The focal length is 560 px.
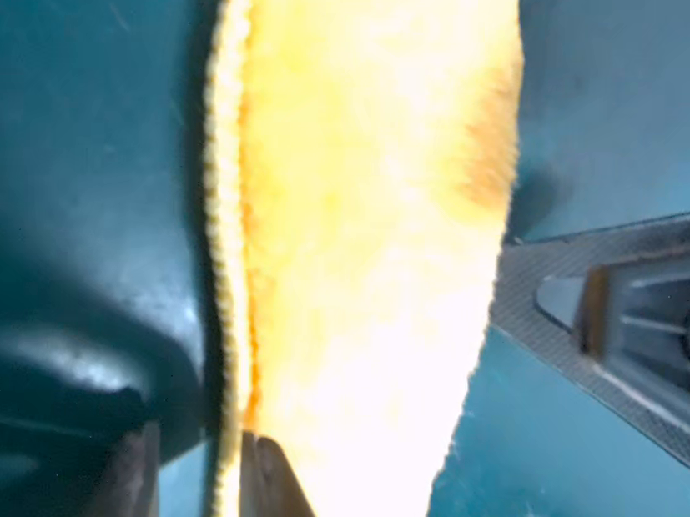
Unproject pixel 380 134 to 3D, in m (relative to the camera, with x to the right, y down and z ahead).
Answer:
(0.006, -0.022, 0.107)

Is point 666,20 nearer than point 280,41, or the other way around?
point 280,41

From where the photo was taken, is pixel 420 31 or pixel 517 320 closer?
pixel 420 31

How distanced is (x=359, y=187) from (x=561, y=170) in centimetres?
7.7

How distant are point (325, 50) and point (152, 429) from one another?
0.217 ft

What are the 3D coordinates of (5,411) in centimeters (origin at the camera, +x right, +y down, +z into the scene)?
(-4.8, 2.1, 7.5)

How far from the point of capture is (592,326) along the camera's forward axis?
0.118 m

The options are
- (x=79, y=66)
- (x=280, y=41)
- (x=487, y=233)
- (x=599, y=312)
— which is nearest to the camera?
(x=79, y=66)

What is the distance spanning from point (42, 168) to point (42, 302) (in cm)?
1.8

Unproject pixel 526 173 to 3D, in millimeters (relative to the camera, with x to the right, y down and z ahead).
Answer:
(43, -21, 153)

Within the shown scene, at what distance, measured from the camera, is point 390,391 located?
0.127m

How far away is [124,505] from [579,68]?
14.1 cm

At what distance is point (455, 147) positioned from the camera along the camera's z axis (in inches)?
4.79

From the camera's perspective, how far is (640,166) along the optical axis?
192mm

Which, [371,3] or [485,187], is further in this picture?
[485,187]

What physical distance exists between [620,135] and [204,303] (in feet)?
0.449

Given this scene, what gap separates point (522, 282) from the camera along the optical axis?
149 millimetres

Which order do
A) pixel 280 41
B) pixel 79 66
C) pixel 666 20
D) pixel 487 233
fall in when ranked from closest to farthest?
pixel 79 66 < pixel 280 41 < pixel 487 233 < pixel 666 20

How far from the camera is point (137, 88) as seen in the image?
0.074 meters

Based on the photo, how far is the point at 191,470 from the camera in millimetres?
103

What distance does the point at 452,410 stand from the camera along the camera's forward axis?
14.5 cm

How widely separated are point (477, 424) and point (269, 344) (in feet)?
0.269

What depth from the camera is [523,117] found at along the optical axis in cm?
14.5
